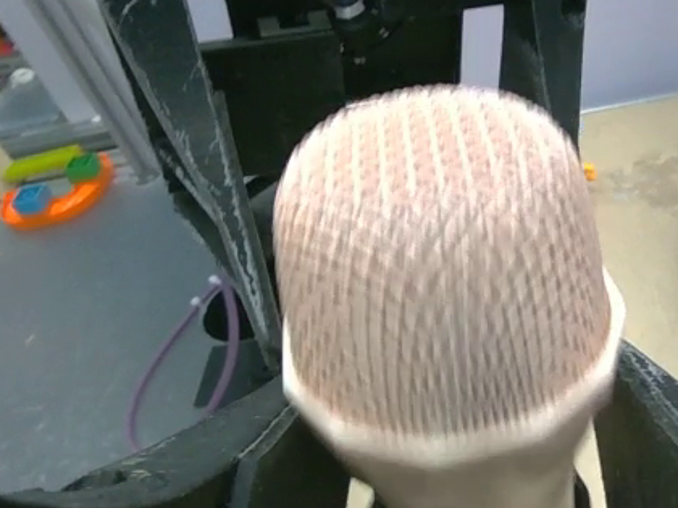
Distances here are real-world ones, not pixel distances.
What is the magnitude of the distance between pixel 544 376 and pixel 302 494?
4.0 centimetres

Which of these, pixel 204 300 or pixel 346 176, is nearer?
pixel 346 176

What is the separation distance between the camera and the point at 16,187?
101.9 centimetres

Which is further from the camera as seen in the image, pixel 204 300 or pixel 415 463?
pixel 204 300

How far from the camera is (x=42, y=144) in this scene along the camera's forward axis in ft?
4.08

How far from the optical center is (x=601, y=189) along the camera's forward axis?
652 mm

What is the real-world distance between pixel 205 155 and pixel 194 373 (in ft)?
1.60

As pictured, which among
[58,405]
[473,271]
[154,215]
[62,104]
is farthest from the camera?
[62,104]

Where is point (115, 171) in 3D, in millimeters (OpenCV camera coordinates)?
(-280, -106, 978)

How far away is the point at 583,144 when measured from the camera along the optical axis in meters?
0.71

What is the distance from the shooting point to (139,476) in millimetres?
80

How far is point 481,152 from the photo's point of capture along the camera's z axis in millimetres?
98

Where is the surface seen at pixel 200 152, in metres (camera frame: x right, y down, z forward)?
(-0.033, -0.025, 0.186)

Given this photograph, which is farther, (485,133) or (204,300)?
(204,300)

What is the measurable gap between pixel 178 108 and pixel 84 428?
523 millimetres

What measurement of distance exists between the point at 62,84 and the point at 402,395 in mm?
1226

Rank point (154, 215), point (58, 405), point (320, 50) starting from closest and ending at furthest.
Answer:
point (320, 50) → point (58, 405) → point (154, 215)

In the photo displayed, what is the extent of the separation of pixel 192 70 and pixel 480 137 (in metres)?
0.10

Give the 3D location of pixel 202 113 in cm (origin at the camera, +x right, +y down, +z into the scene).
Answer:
(-3.3, -3.5, 18.6)

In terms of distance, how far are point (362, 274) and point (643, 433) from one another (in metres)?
0.05

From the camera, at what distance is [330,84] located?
22.3cm

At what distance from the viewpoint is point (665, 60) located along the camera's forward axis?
29.80 inches

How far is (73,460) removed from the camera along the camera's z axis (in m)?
0.62
